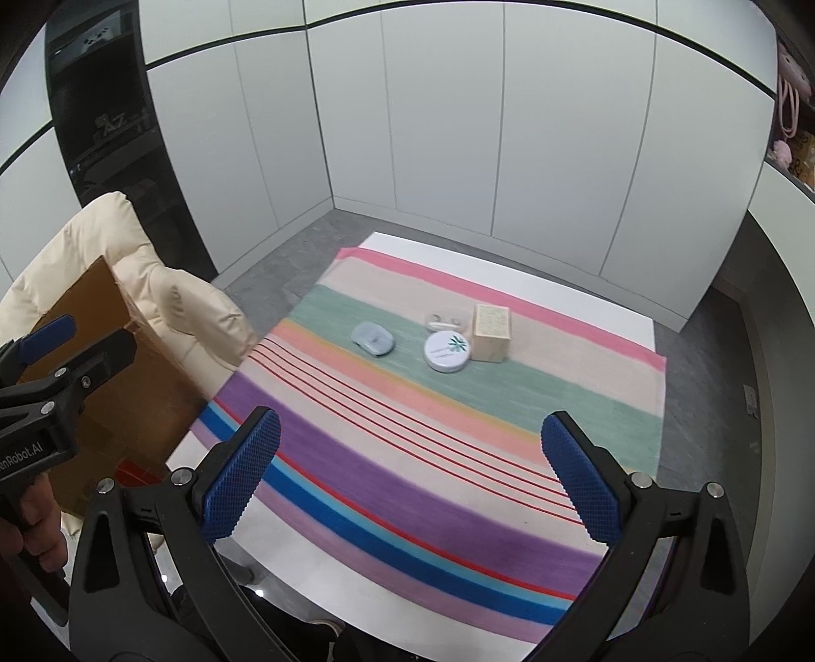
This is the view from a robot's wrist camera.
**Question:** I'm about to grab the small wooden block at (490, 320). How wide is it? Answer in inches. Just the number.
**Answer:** 1.7

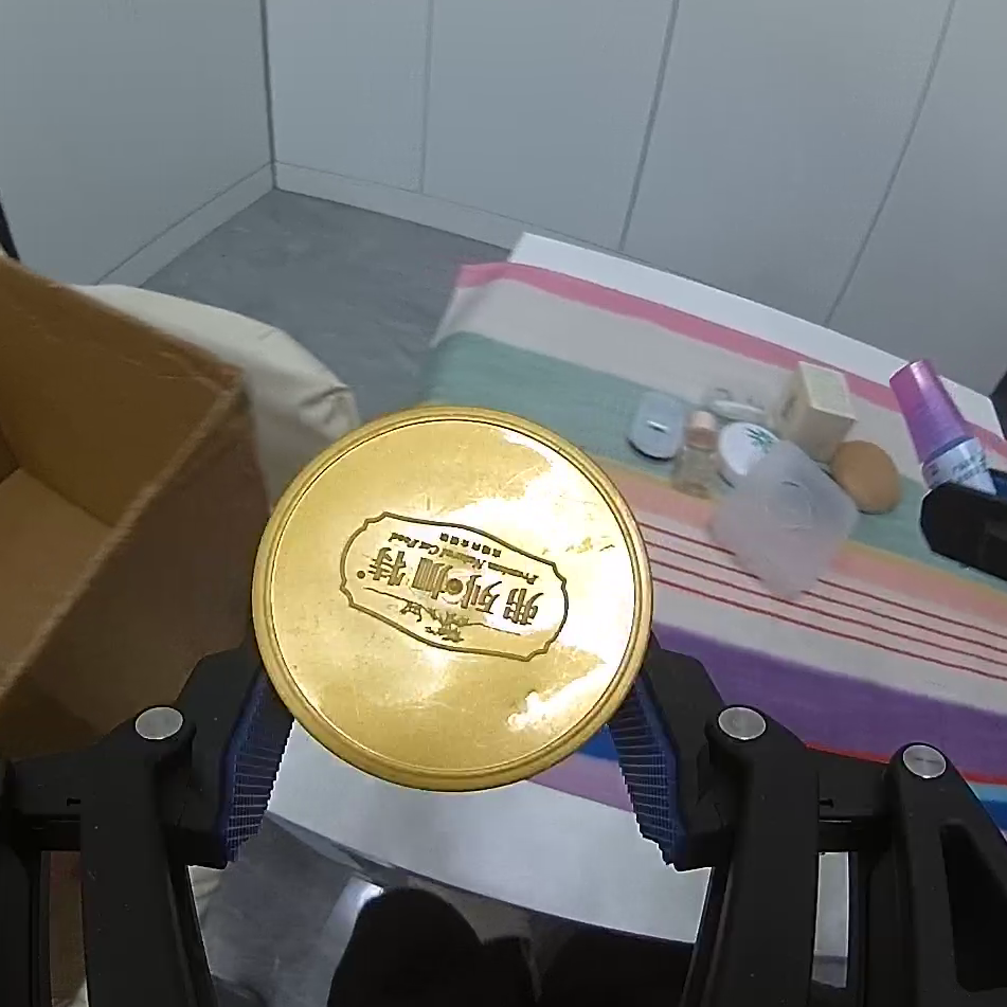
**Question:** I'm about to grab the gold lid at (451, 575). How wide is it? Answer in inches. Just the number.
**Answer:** 2.2

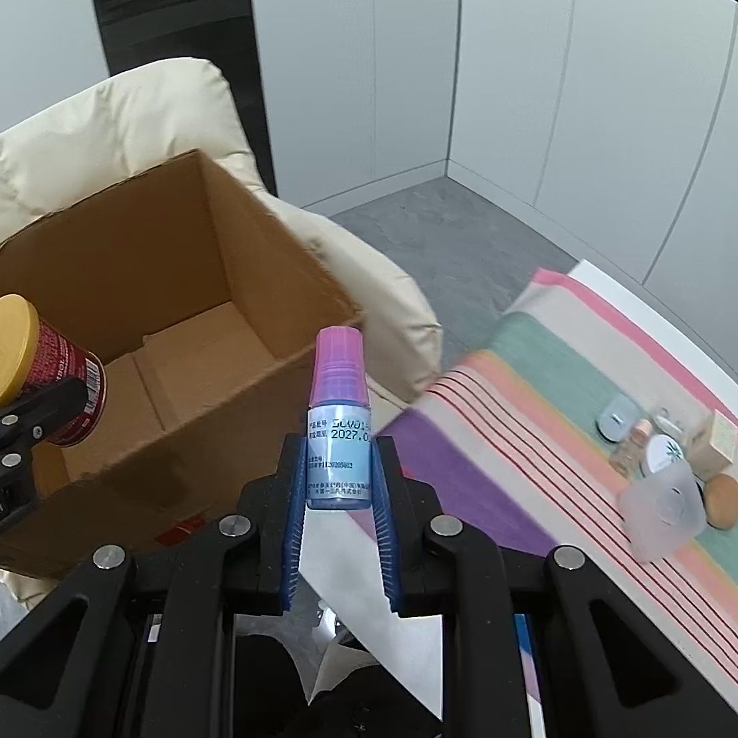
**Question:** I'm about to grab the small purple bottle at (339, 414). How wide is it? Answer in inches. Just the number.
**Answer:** 0.7

